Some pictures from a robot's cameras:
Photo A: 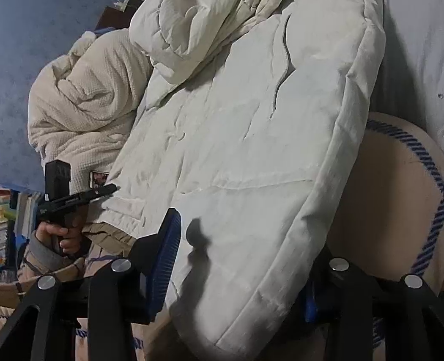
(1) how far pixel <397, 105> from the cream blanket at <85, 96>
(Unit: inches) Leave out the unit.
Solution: 42.5
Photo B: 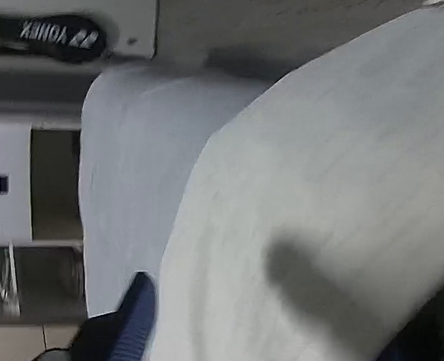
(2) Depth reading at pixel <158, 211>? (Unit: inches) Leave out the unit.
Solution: 13.9
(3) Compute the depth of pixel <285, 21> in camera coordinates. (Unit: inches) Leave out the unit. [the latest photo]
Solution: 34.8
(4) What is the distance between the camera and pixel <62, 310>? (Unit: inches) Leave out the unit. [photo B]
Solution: 68.7
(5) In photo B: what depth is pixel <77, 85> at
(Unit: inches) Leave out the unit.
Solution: 70.1
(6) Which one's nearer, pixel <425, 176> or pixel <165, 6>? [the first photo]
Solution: pixel <425, 176>
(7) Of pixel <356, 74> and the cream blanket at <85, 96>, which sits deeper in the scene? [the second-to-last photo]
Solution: cream blanket at <85, 96>
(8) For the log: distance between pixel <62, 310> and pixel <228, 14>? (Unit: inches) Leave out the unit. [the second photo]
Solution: 58.0
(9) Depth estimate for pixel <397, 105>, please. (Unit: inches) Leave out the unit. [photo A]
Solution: 5.8
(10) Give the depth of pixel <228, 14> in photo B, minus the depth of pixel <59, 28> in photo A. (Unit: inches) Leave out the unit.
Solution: -8.1
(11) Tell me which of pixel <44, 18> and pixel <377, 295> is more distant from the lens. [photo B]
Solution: pixel <44, 18>
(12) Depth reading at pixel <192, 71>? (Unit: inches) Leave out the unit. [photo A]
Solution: 15.8
